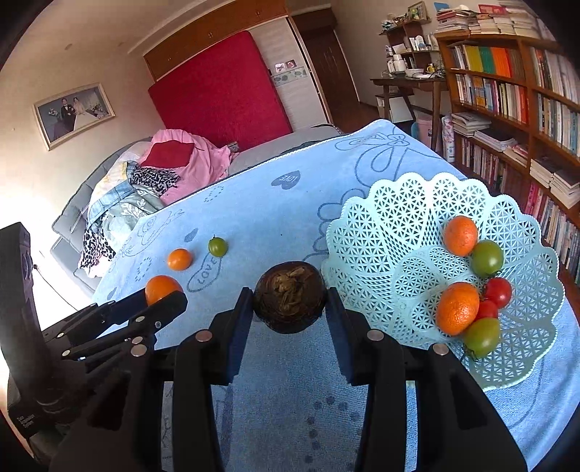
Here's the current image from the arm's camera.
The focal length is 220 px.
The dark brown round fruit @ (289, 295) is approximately 1.5 inches in width.
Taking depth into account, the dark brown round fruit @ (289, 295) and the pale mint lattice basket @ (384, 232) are 5.7 inches apart.
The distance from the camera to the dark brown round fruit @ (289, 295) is 4.3 inches.
